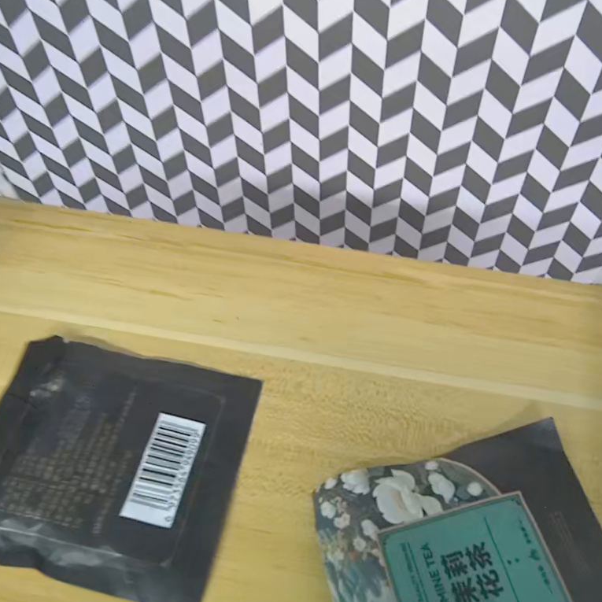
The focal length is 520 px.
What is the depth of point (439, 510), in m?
0.166
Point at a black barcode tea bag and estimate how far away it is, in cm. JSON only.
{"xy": [88, 474], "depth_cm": 17.2}
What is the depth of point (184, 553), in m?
0.160
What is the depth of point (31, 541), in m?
0.161
